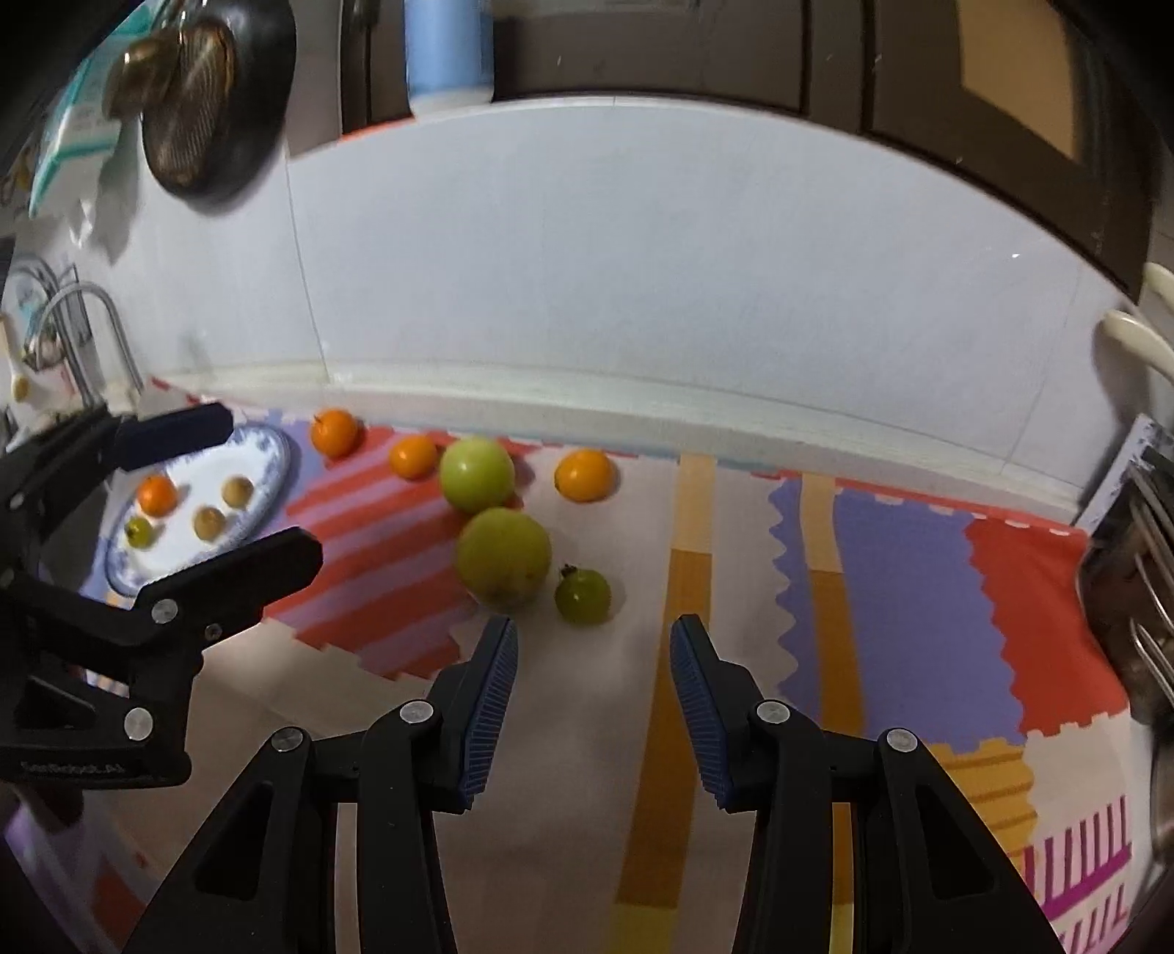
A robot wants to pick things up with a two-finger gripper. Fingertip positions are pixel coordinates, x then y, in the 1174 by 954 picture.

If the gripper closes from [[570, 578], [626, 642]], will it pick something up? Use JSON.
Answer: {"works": false, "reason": "blocked"}

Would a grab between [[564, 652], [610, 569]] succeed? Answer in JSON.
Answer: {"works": true}

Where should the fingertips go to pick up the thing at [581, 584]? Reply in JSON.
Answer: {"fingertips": [[566, 656], [602, 563]]}

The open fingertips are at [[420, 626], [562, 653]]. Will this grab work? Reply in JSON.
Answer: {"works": false, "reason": "misses"}

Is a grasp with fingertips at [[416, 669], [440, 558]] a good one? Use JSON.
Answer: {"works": false, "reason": "misses"}

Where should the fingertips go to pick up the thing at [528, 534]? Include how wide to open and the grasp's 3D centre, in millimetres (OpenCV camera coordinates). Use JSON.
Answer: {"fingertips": [[445, 557], [575, 572]], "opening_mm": 73, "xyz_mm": [-46, 32, 240]}

